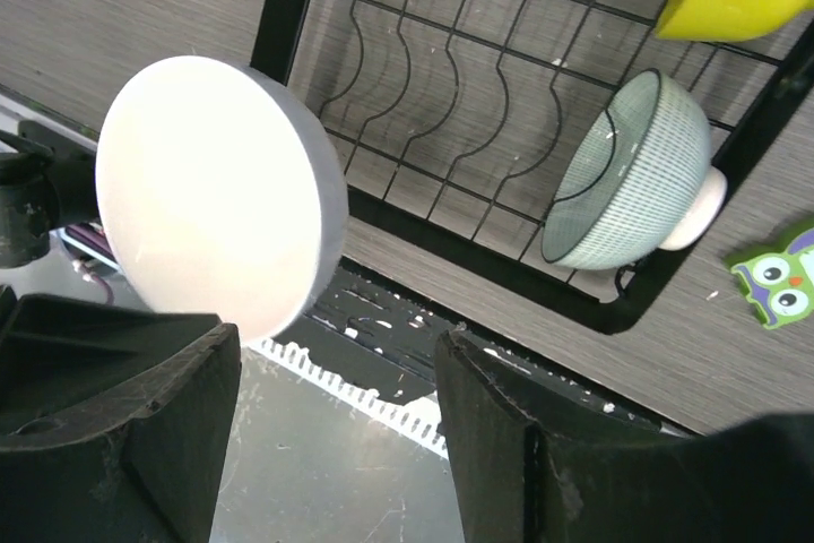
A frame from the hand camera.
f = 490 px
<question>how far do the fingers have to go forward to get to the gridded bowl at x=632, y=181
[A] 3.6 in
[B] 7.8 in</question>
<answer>A</answer>
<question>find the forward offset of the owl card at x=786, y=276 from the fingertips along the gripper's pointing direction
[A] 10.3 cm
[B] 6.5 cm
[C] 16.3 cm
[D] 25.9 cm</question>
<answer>A</answer>
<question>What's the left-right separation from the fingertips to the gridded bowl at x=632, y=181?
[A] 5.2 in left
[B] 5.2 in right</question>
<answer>B</answer>
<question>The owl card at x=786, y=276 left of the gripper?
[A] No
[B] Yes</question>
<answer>A</answer>
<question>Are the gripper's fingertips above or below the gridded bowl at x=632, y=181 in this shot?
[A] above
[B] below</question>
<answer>B</answer>
